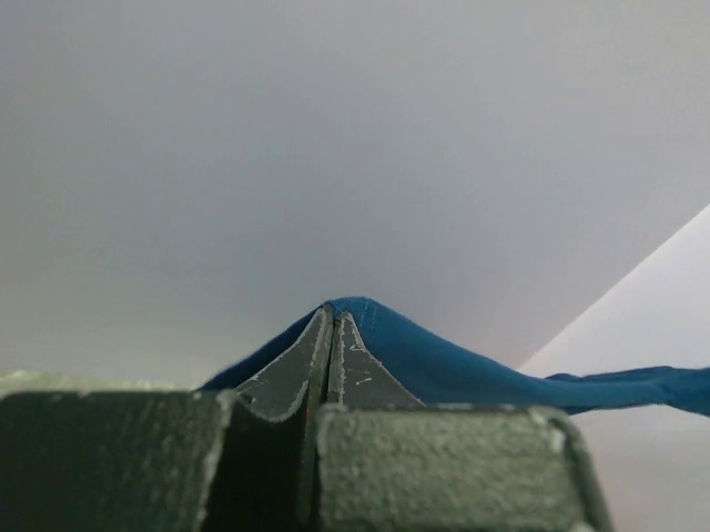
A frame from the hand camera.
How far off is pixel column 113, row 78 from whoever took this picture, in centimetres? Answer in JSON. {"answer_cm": 39.7}
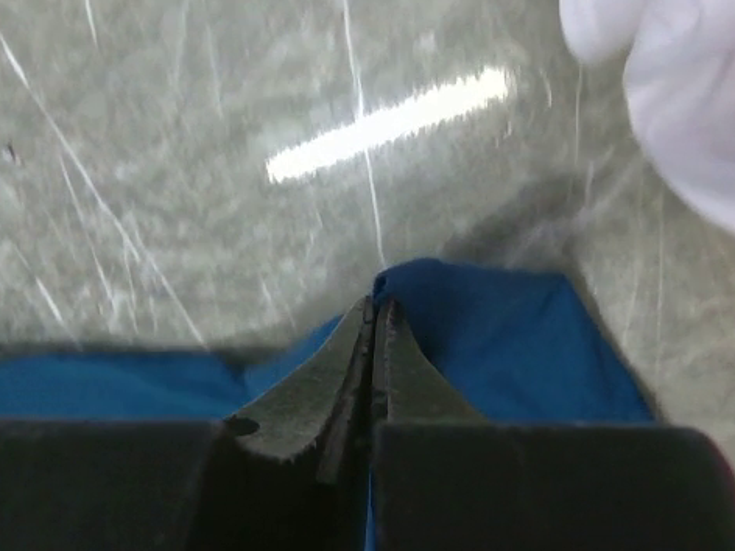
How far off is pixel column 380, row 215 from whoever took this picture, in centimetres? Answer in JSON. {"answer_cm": 28.6}
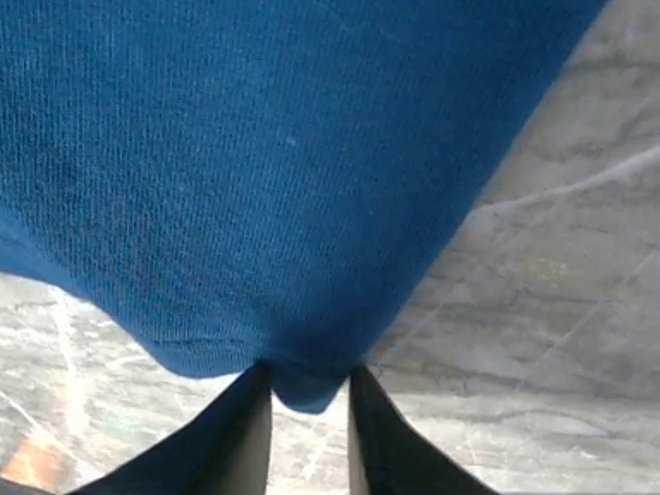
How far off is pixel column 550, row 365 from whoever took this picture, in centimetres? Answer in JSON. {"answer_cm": 12.4}
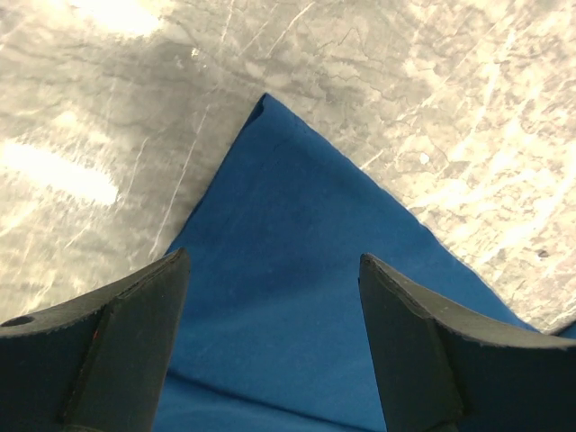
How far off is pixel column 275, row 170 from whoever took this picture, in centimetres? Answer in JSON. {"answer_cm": 20.1}
